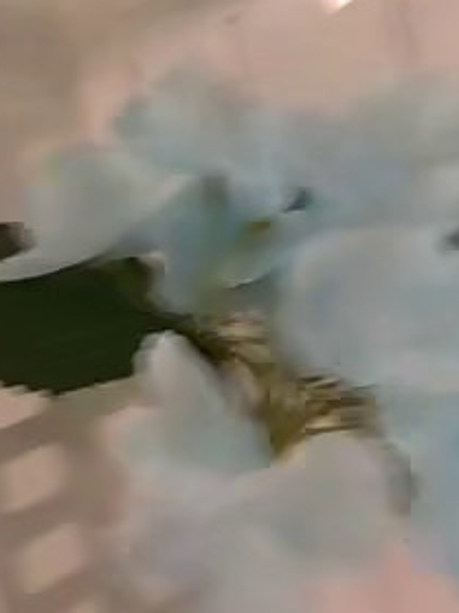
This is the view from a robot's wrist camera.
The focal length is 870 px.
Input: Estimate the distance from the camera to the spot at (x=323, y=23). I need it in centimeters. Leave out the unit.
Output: 27.7
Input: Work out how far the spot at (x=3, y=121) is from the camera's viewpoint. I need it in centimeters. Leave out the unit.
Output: 30.2
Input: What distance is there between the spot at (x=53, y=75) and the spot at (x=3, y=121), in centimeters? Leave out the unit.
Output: 3.1
